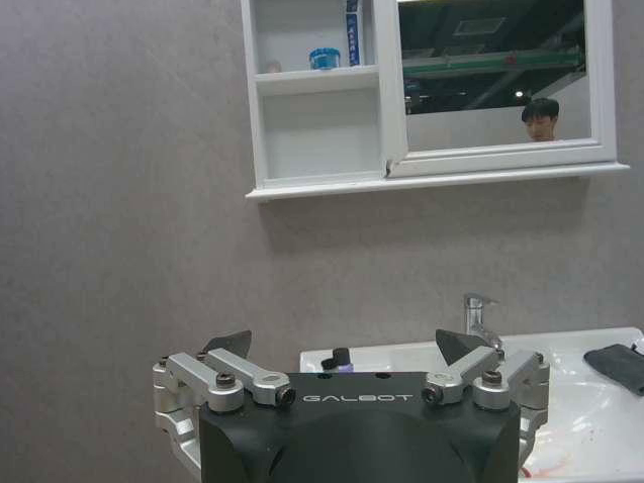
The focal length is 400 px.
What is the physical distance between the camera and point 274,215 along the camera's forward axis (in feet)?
3.030

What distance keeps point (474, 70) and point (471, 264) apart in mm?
424

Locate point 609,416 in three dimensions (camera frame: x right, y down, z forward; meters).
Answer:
(0.531, 0.325, 0.730)

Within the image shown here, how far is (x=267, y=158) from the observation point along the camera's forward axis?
919 mm

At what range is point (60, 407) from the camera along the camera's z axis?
96.3 cm

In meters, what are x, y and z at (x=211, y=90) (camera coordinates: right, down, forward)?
(-0.251, -0.344, 0.913)

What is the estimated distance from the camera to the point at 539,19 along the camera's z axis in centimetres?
83.8

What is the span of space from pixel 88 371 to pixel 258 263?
0.491 metres

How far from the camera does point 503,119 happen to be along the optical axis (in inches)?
33.86

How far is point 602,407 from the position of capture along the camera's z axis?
0.751 metres

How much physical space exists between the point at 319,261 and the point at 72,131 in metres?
0.637

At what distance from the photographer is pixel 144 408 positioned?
96.1 centimetres

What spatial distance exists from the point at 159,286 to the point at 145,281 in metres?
0.035

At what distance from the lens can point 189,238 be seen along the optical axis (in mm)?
932

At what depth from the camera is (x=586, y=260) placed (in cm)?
92.0

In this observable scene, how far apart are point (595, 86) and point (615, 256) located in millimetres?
386

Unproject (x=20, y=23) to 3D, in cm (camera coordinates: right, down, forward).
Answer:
(-67.4, -48.7, 90.1)

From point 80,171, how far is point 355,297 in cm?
69.7
